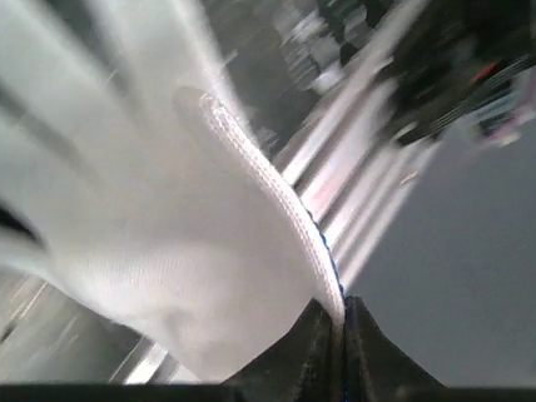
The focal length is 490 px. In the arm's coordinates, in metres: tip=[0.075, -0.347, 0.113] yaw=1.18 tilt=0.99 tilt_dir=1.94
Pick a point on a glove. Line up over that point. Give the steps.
Glove: at (167, 226)
Going straight down, the gripper lands at: (242, 272)
Offset right in the image ~ -0.015 m
Offset up in the image ~ 0.015 m
Image right, in the arm's axes = (cos(yaw), sin(yaw)) = (cos(1.18), sin(1.18)) = (0.381, 0.925)
Image up, in the arm's axes = (-sin(yaw), cos(yaw)) = (-0.925, 0.381)
Move = offset right * image right + offset up * image up = -0.015 * (0.381, 0.925) + 0.015 * (-0.925, 0.381) = (-0.020, -0.008) m
Target = tip + move = (0.075, -0.347) + (-0.020, -0.008) = (0.055, -0.355) m
Length of the move = sqrt((-0.020)**2 + (-0.008)**2) = 0.022 m
Lined up before moving (within 0.02 m)? 0.022 >= 0.02, so no
